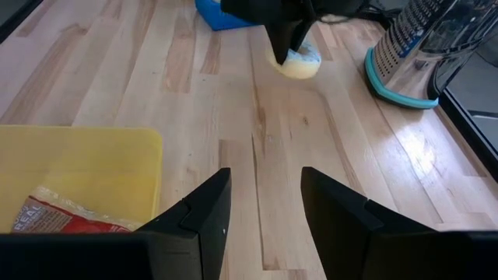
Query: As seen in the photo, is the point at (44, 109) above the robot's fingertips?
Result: Yes.
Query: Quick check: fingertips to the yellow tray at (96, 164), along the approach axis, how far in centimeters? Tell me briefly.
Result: 13.9 centimeters or so.
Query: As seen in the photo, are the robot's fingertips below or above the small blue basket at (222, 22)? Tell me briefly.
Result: The robot's fingertips appear below the small blue basket at (222, 22) in the photo.
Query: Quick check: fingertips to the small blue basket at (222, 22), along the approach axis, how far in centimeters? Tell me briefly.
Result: 42.3 centimeters or so.
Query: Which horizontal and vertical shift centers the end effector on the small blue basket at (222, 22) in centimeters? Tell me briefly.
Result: 5.8 centimeters left and 9.2 centimeters up in the gripper frame.
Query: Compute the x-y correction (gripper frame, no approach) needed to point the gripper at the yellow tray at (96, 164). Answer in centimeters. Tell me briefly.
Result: Go 16.8 centimeters left and 6.2 centimeters down.
